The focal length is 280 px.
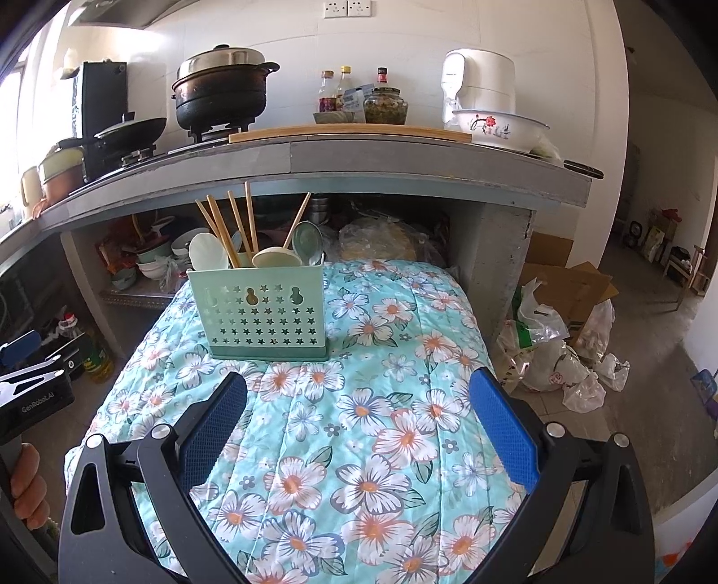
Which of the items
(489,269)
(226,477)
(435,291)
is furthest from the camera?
(489,269)

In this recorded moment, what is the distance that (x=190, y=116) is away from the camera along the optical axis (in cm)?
49.9

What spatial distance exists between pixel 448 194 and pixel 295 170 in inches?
11.13

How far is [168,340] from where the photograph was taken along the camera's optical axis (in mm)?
387

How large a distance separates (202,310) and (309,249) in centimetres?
17.2

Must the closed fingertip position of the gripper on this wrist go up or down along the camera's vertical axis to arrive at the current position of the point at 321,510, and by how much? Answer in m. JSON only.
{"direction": "down", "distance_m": 0.172}

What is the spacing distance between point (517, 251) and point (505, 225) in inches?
2.95

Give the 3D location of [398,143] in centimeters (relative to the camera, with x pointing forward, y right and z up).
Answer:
(40.2, 7.0, 25.2)

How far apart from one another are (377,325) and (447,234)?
0.50 meters

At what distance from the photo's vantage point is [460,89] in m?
0.54

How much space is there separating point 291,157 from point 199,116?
0.37m

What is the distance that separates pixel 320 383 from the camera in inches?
13.26

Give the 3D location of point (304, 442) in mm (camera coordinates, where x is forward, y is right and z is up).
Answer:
(272, -58, -161)

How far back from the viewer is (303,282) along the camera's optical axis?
32.5 centimetres

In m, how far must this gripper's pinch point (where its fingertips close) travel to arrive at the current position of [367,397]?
0.21

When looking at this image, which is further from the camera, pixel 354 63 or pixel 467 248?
pixel 354 63

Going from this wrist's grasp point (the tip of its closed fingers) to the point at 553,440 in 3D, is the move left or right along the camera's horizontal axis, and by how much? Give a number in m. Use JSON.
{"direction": "right", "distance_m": 0.055}

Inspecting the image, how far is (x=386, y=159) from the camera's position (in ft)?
1.37

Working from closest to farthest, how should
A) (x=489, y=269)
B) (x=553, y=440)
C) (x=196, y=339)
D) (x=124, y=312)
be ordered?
(x=553, y=440)
(x=196, y=339)
(x=489, y=269)
(x=124, y=312)

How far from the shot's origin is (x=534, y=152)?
466 mm

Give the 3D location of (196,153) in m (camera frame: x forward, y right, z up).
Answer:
(0.414, -0.307, 0.276)

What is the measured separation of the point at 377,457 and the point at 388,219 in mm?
572

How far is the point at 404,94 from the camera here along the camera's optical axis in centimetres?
76.1

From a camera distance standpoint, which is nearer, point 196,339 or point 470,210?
point 196,339

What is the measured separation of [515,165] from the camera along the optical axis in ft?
1.30

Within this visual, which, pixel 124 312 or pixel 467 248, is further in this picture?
pixel 124 312

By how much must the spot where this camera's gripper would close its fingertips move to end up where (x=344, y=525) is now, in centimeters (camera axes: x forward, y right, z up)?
(6.7, -1.2, -18.1)
